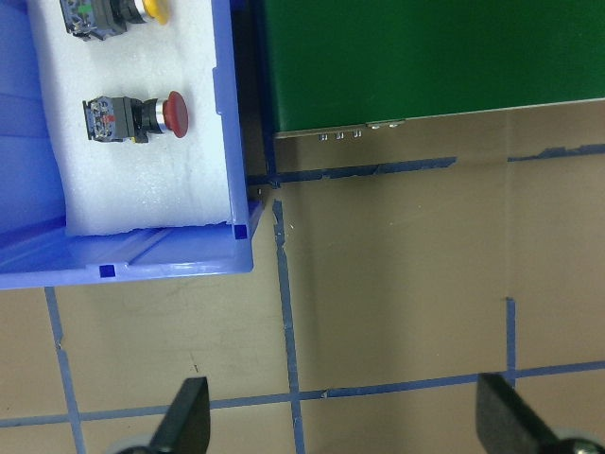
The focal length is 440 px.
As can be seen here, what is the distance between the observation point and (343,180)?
440 millimetres

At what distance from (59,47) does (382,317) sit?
1.308 ft

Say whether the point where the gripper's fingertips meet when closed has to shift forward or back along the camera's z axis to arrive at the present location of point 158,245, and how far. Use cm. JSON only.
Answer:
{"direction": "forward", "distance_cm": 19.9}

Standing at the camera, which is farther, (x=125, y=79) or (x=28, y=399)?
(x=28, y=399)

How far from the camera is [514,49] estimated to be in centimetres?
35.3

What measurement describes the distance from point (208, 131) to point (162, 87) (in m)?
0.055

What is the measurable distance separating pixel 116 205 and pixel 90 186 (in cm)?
2.9

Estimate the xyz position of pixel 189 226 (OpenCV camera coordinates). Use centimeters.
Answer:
(-10.8, -0.2, 41.0)

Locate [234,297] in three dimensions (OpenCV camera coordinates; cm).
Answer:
(-7.3, 7.2, 45.7)

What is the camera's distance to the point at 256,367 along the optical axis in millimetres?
473

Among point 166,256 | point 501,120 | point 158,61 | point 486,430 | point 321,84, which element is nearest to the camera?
point 486,430

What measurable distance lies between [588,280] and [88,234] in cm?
51.2

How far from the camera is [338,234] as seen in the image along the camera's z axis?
450 millimetres

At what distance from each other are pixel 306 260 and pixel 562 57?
288mm

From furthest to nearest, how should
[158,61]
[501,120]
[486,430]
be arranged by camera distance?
[501,120] → [158,61] → [486,430]

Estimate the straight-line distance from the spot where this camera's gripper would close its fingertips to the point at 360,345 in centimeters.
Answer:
32.4

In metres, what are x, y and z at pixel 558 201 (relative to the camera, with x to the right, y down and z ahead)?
(0.262, -0.028, 0.453)

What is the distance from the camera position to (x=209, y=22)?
0.379 meters

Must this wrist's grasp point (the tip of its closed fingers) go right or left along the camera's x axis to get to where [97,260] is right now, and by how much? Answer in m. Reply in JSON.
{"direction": "left", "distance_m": 0.164}

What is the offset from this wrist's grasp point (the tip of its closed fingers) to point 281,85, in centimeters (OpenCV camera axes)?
(-3.1, -17.1, 18.8)

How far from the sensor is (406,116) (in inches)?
14.03

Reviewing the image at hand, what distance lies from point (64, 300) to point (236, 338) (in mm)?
181

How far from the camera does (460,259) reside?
0.460 meters

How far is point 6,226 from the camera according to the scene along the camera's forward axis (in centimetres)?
33.5

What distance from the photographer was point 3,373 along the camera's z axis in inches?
18.22

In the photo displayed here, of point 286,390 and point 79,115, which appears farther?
point 286,390

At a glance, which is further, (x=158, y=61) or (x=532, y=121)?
(x=532, y=121)
